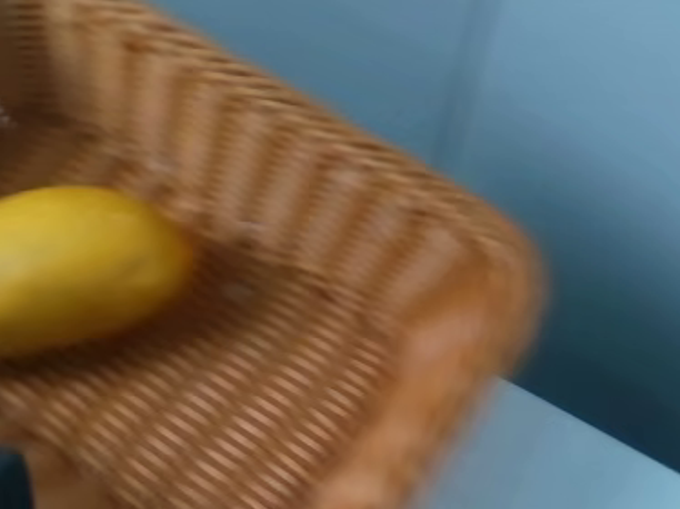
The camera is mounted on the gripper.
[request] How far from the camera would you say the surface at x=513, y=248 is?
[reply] roughly 454 millimetres
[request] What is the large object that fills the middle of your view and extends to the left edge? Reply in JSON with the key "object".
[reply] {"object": "basket"}
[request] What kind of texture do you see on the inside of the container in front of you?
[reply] It has a woven, ribbed wicker-like texture.
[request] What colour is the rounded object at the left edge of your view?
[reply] The rounded object at the left is yellow.
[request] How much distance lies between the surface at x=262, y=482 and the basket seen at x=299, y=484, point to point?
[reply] roughly 16 millimetres
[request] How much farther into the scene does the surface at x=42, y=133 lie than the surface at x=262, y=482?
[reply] roughly 83 millimetres
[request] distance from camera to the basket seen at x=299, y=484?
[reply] roughly 489 millimetres
